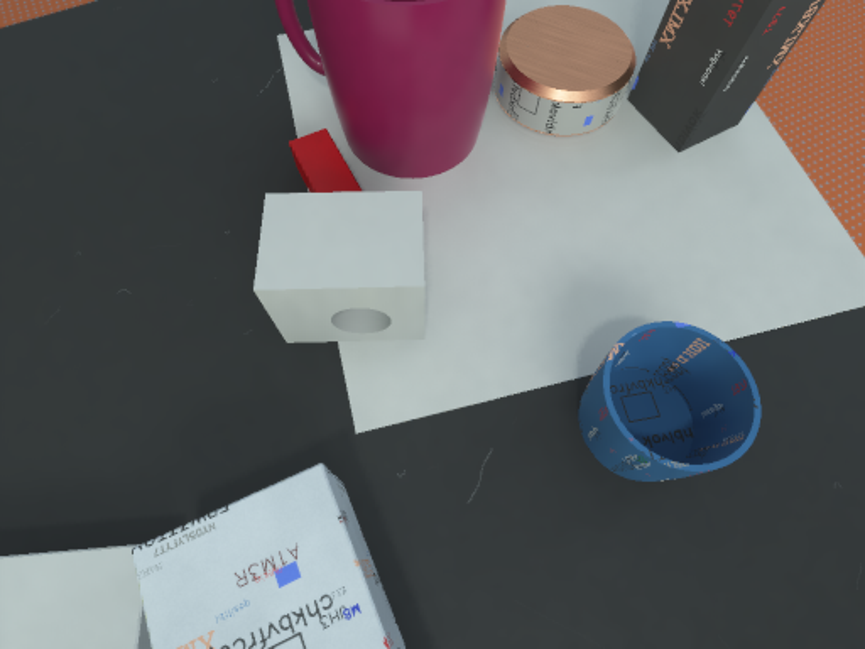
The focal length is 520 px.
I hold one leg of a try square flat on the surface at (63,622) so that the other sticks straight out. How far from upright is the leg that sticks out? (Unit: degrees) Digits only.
0

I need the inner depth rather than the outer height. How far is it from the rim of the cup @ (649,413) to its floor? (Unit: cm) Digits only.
4.7

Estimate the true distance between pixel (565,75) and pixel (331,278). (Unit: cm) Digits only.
19.7

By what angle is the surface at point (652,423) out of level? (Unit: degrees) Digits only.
0

